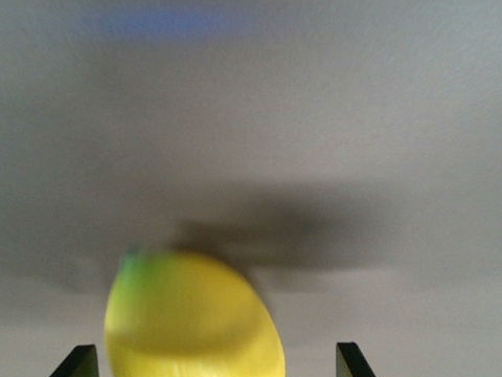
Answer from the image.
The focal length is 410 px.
- Cam view up-or-down from the gripper axis for the lemon at (194, 347): up
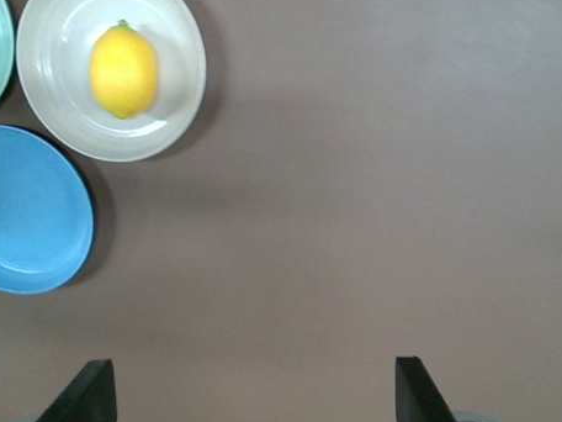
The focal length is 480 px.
- Cam view up-or-down from the gripper axis for the lemon: up
